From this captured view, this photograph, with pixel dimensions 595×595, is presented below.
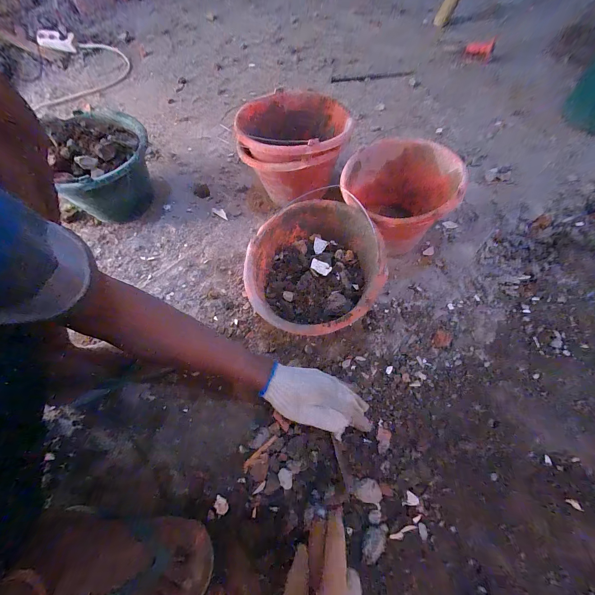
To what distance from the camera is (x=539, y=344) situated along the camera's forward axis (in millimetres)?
518

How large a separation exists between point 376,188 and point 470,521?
65.2 cm

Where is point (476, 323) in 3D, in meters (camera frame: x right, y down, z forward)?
(0.360, 0.053, 0.544)

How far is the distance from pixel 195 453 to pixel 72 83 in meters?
1.358

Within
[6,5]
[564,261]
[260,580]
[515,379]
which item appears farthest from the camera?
[6,5]

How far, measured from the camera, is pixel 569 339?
52.1 centimetres

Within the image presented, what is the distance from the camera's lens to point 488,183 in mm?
723

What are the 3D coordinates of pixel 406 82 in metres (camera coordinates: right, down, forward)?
(0.397, -0.780, 0.983)

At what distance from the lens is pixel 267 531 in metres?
0.404

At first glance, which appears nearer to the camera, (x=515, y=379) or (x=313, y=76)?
(x=515, y=379)

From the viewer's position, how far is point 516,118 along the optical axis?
0.841 metres

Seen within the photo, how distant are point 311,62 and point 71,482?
1.317 metres

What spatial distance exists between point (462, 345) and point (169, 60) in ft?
4.518

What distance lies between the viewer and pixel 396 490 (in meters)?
0.419

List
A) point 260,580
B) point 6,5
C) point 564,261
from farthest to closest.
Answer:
1. point 6,5
2. point 564,261
3. point 260,580

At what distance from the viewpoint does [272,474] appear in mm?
412

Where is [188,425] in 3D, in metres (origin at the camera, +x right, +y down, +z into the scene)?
(-0.196, 0.230, 0.488)

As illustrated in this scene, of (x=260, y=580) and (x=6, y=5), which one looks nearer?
(x=260, y=580)

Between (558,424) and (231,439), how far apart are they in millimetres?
554

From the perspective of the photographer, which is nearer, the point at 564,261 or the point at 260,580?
the point at 260,580

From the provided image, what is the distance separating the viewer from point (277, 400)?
41.1 cm

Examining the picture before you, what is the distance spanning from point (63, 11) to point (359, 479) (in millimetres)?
1818

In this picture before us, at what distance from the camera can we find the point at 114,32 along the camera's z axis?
105.1cm
